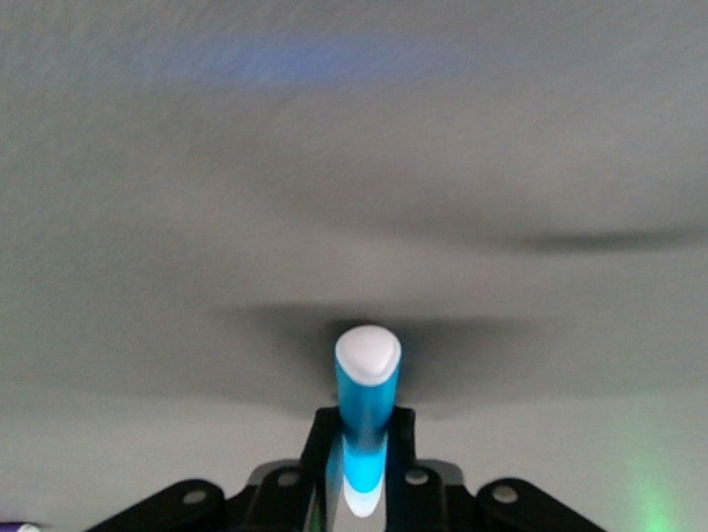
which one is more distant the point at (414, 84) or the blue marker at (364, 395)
blue marker at (364, 395)
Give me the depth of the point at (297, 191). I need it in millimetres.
89
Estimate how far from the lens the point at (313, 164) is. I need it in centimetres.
8.4
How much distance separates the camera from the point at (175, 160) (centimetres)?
8.5
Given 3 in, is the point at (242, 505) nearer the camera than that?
no
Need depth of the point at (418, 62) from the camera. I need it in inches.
2.7
